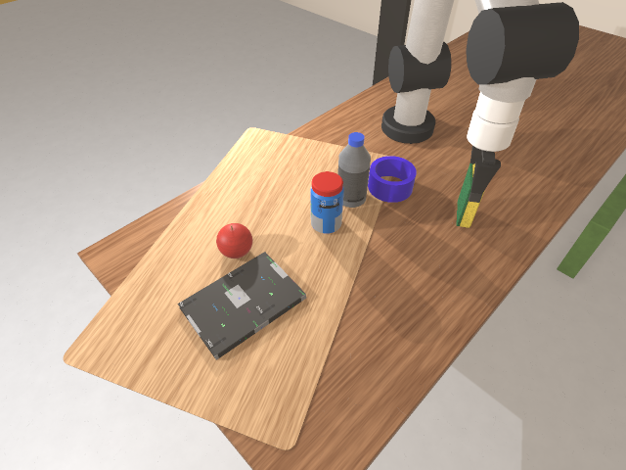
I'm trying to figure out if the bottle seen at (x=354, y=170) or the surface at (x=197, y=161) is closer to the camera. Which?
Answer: The bottle seen at (x=354, y=170) sits closer.
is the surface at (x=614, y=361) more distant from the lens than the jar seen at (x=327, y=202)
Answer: Yes.
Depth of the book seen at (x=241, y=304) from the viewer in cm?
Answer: About 71.2 cm.
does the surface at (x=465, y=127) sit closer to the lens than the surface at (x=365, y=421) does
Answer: No.
